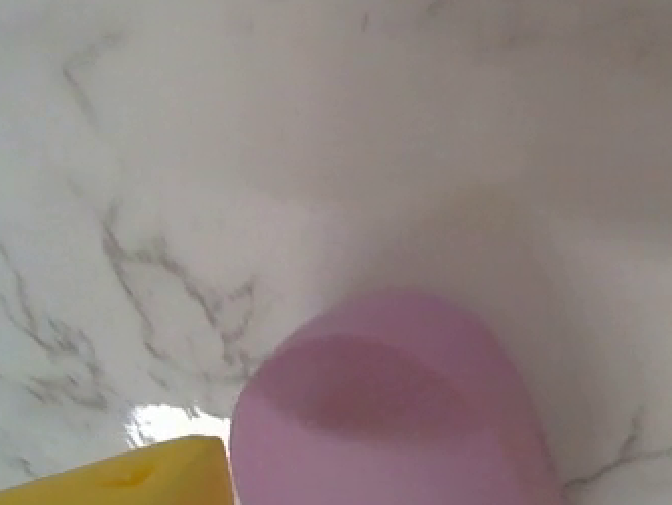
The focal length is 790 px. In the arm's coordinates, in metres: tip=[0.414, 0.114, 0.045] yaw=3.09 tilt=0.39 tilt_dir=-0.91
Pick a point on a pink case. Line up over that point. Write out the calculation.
Pink case: at (400, 469)
Where the gripper would land: (469, 450)
Offset right in the image ~ -0.008 m
Offset up in the image ~ -0.003 m
Image right, in the arm's axes = (cos(yaw), sin(yaw)) = (cos(3.09), sin(3.09)) = (-0.999, 0.052)
Image up, in the arm's axes = (-sin(yaw), cos(yaw)) = (-0.052, -0.999)
Move = offset right * image right + offset up * image up = -0.008 * (-0.999, 0.052) + (-0.003) * (-0.052, -0.999) = (0.008, 0.003) m
Target = tip + move = (0.414, 0.114) + (0.008, 0.003) = (0.422, 0.117) m
Length of the move = sqrt(0.008**2 + 0.003**2) = 0.009 m
Already lined up (within 0.02 m)? 0.009 < 0.02, so yes
